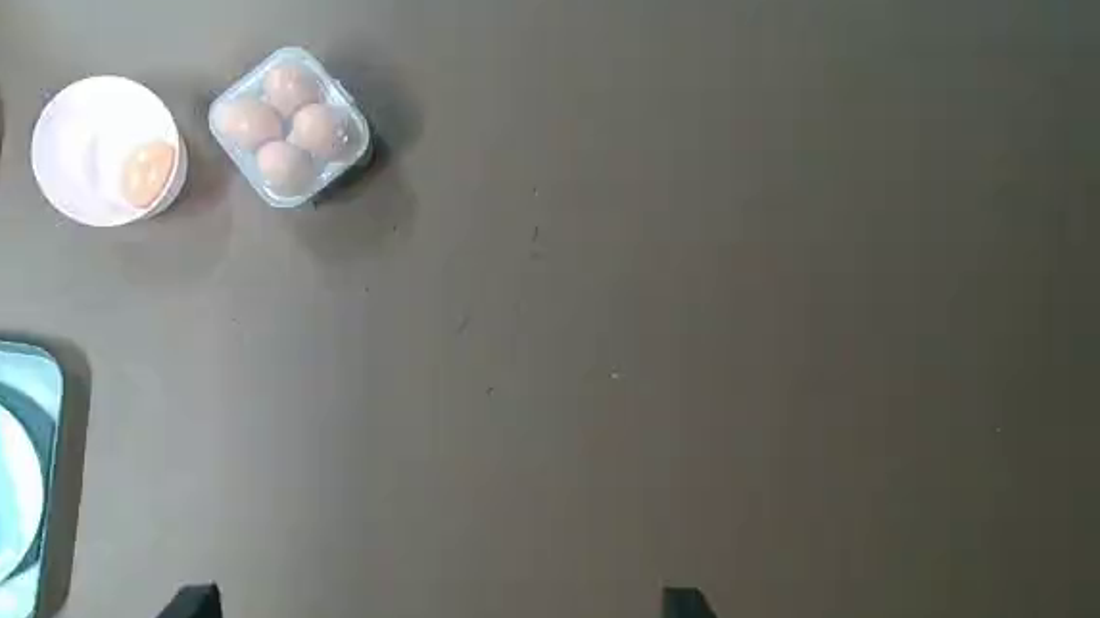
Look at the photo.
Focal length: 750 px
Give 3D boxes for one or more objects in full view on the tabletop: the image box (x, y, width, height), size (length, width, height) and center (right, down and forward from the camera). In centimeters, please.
clear plastic egg carton: [209, 48, 163, 159], [10.4, 10.2, 5.6], [-20.3, -14.0, 58.6] cm

